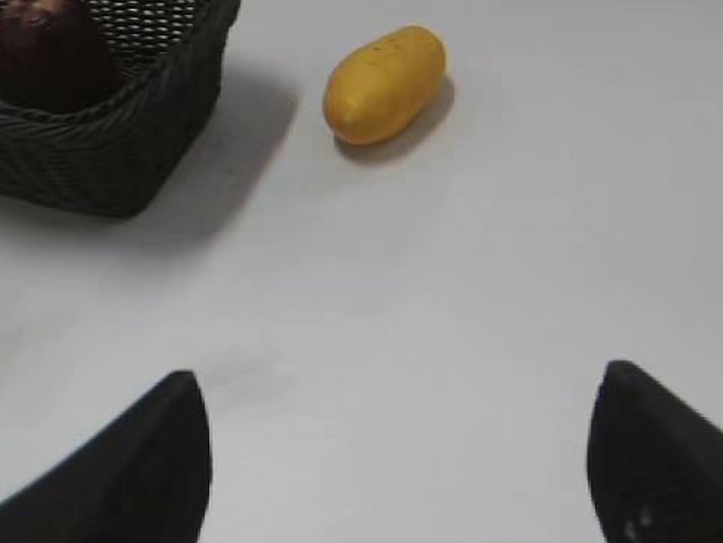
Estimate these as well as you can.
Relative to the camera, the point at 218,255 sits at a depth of forty-two centimetres.
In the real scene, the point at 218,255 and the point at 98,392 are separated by ten centimetres, point to point.
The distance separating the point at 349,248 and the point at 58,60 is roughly nineteen centimetres.
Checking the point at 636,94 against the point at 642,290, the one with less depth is the point at 642,290.
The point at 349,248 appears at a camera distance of forty-two centimetres.
